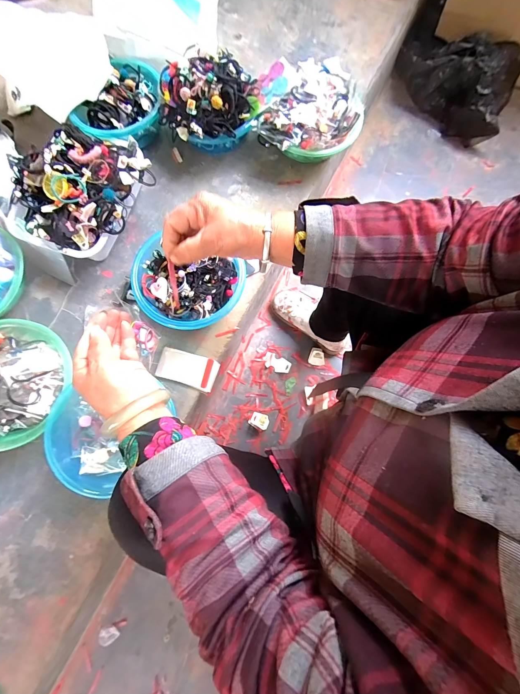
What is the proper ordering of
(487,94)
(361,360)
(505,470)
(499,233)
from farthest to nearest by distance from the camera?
(487,94) > (361,360) > (499,233) > (505,470)

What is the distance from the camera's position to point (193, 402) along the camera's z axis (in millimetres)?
599

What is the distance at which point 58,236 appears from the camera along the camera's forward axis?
1.916 feet

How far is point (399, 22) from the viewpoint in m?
0.836

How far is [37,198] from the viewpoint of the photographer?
575 mm

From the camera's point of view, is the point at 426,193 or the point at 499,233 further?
the point at 426,193

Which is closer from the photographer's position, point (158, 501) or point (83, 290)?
point (158, 501)

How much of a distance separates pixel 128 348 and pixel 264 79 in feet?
2.344

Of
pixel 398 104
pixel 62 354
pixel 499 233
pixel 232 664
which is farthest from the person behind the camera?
pixel 398 104

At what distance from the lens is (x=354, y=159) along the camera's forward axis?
38.62 inches

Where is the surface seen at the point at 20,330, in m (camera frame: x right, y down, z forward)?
(-0.465, -0.032, 0.556)

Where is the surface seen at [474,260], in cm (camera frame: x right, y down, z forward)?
(19.1, -7.6, 25.5)

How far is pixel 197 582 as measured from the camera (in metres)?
0.239

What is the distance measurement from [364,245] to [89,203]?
1.776 ft

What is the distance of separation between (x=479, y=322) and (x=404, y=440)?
0.367 ft

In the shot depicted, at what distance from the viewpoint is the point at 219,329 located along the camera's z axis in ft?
2.073

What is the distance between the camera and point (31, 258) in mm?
644

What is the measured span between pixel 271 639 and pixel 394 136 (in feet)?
4.267

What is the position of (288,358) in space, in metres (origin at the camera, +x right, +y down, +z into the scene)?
(0.081, 0.033, 0.808)

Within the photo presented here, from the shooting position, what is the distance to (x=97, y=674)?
2.123 ft

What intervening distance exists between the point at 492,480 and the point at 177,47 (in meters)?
1.042

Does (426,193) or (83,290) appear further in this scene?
(426,193)

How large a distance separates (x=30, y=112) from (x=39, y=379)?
0.717m
